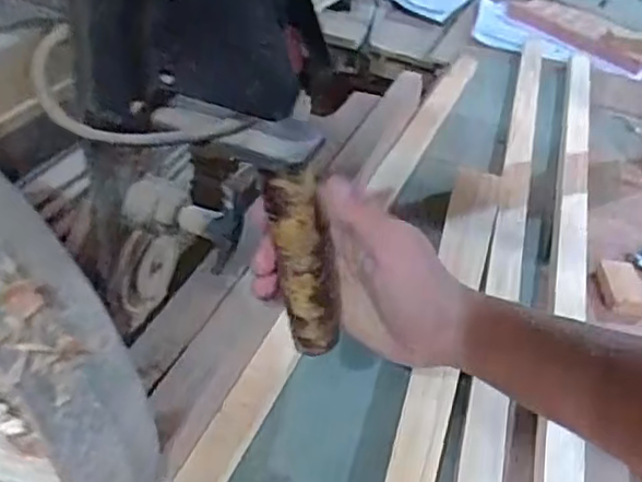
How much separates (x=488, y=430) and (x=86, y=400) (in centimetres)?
31.9

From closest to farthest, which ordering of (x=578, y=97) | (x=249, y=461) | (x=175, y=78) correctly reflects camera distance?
(x=175, y=78)
(x=249, y=461)
(x=578, y=97)

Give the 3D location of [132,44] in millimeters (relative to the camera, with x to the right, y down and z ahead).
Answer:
(-96, -100, 369)

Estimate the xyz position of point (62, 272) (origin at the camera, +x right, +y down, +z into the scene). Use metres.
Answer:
(-0.103, 0.013, 0.289)

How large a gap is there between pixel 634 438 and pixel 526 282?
36.3 centimetres

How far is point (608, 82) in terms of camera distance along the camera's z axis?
48.39 inches

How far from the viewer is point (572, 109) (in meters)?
1.272

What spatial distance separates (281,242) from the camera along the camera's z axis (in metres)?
0.424

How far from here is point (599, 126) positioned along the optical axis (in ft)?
3.465

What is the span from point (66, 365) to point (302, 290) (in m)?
0.181

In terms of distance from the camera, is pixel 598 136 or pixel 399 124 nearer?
pixel 399 124

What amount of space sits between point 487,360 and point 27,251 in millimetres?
271

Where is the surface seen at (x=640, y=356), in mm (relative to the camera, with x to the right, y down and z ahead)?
(181, 66, 407)

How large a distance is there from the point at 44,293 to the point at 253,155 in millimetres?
147

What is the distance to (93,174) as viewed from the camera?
0.425 m

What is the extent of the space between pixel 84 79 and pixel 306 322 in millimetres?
192

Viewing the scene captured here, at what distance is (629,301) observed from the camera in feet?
2.404

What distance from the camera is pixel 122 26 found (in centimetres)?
36.4

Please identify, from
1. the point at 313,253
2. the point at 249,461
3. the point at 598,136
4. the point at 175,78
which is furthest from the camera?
the point at 598,136

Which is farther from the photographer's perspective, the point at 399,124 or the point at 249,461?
the point at 399,124

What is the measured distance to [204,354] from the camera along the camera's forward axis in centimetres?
55.0

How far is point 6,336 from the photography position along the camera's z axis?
260mm

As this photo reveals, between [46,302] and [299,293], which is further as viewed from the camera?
[299,293]
